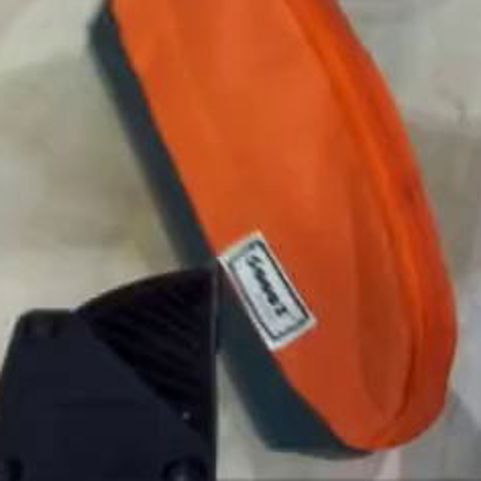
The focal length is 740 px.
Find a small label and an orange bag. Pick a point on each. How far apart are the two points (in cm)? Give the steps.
Small label: pixel (270, 298), depth ≈ 24.3 cm
Orange bag: pixel (253, 96), depth ≈ 24.3 cm
Gap in the image plane ≈ 6.6 cm
Depth gap = 24.3 − 24.3 = 0.0 cm
Total distance = √(gap in the image plane² + depth gap²) = √(6.6² + 0.0²) = 6.6 cm
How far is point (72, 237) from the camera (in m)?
0.297
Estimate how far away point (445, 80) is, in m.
0.377
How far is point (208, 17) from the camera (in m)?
0.256
